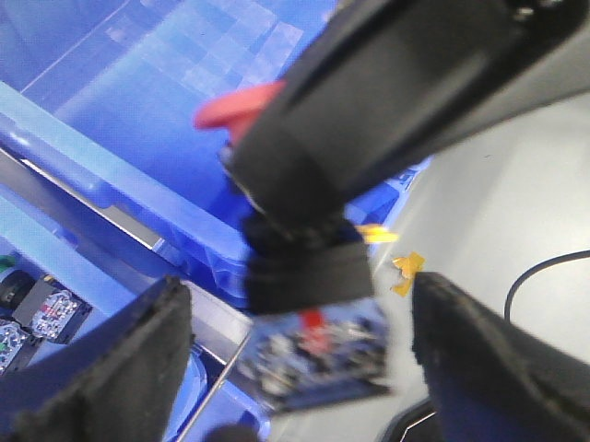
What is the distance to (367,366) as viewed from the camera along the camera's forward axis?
15.1cm

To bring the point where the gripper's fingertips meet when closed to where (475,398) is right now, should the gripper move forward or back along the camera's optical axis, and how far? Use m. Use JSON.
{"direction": "back", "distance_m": 0.033}

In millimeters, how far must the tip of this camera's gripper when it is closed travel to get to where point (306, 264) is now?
30

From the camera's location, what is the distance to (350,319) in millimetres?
146

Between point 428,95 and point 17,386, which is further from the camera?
point 428,95

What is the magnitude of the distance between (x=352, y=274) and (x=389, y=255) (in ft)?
3.713

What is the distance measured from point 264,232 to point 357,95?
0.171 ft

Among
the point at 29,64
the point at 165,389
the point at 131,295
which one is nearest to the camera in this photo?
the point at 165,389

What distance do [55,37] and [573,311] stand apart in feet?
4.189

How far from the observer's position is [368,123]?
0.366ft

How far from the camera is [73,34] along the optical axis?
409mm

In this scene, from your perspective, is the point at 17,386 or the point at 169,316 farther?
the point at 169,316

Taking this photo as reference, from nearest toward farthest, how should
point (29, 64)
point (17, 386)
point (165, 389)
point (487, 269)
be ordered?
1. point (17, 386)
2. point (165, 389)
3. point (29, 64)
4. point (487, 269)

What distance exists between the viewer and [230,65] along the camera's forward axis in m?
0.481

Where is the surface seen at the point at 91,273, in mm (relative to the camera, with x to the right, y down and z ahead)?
(-99, 35, 222)

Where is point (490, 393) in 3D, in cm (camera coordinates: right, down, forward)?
(3.3, 3.2, 7.7)

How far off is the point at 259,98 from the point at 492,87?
0.188 feet

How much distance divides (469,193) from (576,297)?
378 millimetres

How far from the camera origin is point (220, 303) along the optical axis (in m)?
0.233

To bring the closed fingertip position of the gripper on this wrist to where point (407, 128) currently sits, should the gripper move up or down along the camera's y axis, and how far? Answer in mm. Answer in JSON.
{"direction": "up", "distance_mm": 51}

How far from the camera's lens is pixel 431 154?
0.368ft

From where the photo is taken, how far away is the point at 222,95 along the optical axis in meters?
0.465

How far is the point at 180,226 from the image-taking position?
22.3 cm

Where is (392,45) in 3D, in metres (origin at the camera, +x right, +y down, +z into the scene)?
(0.022, -0.036, 0.104)

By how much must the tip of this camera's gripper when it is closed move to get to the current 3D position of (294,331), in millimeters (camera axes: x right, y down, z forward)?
(0, 9, 32)

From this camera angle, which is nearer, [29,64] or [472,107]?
[472,107]

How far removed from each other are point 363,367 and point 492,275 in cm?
119.2
